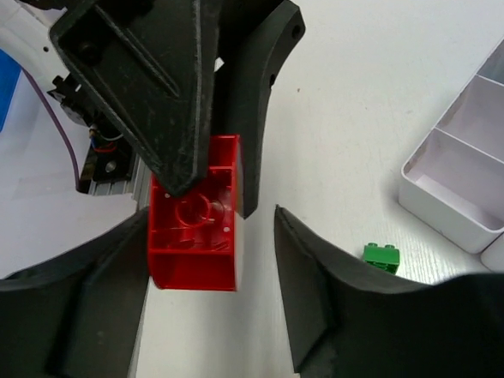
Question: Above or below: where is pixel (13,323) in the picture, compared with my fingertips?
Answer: below

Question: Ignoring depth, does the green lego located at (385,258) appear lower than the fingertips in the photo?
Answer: yes

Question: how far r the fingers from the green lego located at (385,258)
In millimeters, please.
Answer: 231 millimeters

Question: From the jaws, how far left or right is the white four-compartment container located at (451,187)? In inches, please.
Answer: right 9.5 inches

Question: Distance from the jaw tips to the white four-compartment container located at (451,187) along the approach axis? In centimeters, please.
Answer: 13.5 centimeters

